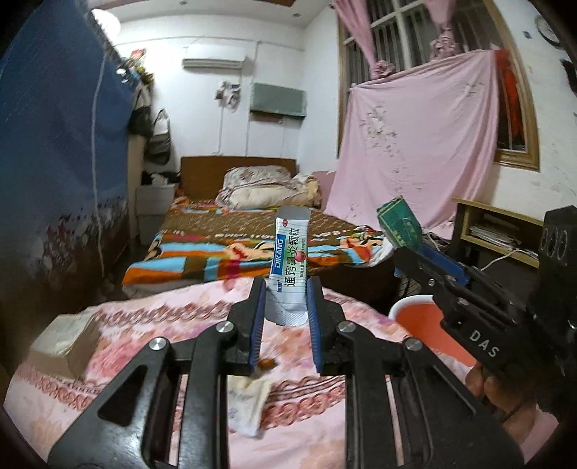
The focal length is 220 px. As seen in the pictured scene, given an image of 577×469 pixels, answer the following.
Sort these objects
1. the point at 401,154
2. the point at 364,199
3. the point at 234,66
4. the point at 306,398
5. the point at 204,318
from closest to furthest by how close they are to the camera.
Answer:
the point at 306,398 → the point at 204,318 → the point at 401,154 → the point at 364,199 → the point at 234,66

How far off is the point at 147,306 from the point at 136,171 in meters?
2.07

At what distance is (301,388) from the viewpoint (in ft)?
0.63

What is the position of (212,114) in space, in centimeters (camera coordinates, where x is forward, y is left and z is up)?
(229.8, 85.9, 138.6)

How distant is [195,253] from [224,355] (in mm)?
819

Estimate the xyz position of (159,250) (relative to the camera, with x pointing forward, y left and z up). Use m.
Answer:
(0.836, 0.531, -0.088)

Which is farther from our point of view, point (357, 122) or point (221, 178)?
point (221, 178)

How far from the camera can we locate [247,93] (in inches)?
93.14

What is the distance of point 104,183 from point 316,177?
2.03 metres

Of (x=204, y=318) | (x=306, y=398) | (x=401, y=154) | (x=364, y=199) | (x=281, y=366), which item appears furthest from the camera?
(x=364, y=199)

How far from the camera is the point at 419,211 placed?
1.18m

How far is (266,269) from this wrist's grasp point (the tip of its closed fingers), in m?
0.63

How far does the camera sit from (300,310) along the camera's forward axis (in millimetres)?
113

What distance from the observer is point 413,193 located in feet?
4.00

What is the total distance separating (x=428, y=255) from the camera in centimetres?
15.8

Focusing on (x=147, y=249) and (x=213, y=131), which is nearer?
(x=147, y=249)

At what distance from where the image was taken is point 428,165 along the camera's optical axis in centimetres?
109.3

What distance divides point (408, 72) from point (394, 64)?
23.9 centimetres

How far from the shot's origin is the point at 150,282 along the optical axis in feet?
1.78

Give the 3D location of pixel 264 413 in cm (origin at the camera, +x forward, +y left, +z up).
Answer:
(15.8, 1.9, -17.6)

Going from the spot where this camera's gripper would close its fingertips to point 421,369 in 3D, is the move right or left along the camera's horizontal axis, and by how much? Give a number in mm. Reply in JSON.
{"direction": "right", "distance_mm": 43}

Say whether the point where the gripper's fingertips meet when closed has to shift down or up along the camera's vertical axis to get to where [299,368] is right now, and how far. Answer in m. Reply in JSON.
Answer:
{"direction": "down", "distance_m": 0.125}

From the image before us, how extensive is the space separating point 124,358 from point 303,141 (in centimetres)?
282.7

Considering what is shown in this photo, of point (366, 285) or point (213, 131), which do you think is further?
point (213, 131)

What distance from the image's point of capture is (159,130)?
6.798 feet

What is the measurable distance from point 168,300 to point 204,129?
249.5cm

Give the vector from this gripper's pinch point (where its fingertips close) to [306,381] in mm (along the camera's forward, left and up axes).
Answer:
(70, -24, -130)
